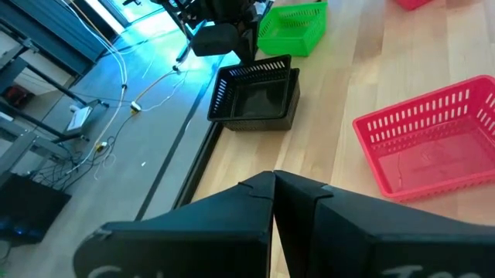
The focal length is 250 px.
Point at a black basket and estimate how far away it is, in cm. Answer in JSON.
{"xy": [255, 99], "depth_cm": 51.2}
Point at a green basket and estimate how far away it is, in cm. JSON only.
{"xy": [292, 27], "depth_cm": 62.5}
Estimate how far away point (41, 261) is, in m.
2.016
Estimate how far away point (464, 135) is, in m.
0.306
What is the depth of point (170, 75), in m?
2.831
